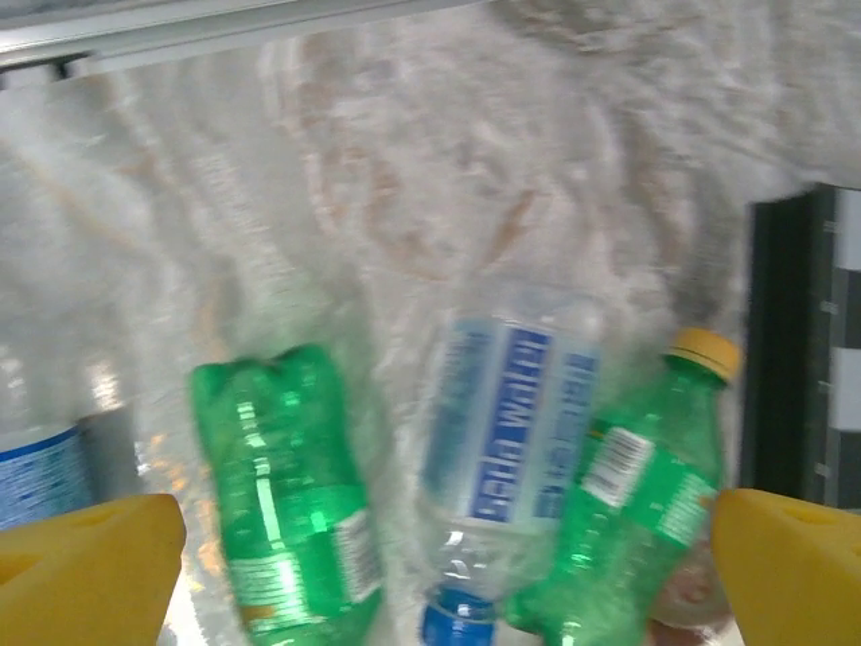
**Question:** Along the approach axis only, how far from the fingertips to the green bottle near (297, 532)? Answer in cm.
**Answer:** Along the gripper's pointing direction, the green bottle near (297, 532) lies ahead of the fingertips by 6.9 cm.

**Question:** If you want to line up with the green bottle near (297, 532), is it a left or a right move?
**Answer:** Relative to the end effector, the green bottle near (297, 532) falls on the left.

